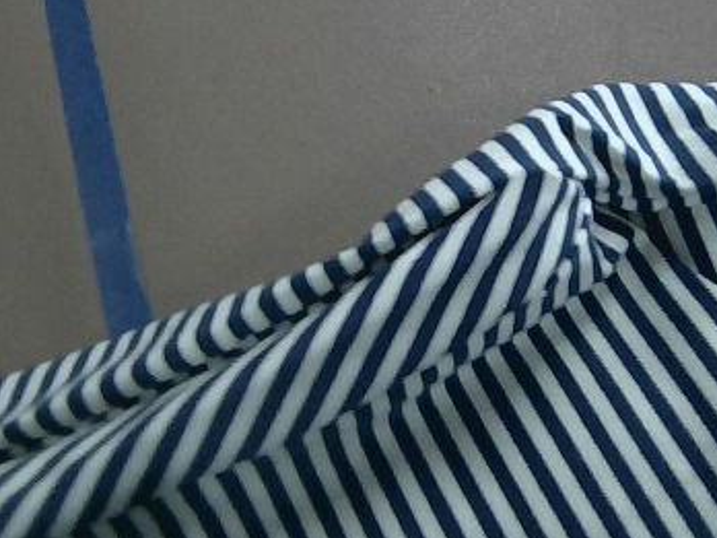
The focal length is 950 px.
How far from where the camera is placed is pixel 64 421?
0.195m

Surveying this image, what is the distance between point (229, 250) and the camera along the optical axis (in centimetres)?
21.4

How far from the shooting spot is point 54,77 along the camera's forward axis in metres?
0.232

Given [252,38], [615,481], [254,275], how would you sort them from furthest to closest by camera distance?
[252,38], [254,275], [615,481]

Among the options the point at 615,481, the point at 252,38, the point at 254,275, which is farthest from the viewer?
the point at 252,38

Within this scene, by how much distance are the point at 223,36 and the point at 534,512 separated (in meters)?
0.132

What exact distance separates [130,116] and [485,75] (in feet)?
0.277

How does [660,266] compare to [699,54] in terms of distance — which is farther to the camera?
[699,54]

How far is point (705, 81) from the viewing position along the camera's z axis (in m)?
0.219

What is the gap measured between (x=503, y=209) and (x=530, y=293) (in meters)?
0.019

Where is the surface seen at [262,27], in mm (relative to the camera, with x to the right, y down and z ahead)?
(-24, -59, 233)

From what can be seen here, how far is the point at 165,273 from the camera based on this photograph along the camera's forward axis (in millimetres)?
213

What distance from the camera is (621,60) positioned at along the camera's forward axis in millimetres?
222

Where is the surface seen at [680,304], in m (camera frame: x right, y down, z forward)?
(0.066, 0.007, 0.191)

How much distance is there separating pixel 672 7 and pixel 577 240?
7.7 cm

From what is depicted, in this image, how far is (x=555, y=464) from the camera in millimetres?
189

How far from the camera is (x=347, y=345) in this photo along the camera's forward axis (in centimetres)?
19.0

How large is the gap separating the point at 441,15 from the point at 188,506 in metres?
0.126

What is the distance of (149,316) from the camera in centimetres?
21.0

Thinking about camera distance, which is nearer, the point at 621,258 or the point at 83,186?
the point at 621,258

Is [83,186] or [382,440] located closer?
[382,440]

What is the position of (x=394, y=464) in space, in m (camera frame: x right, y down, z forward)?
(0.007, 0.038, 0.192)
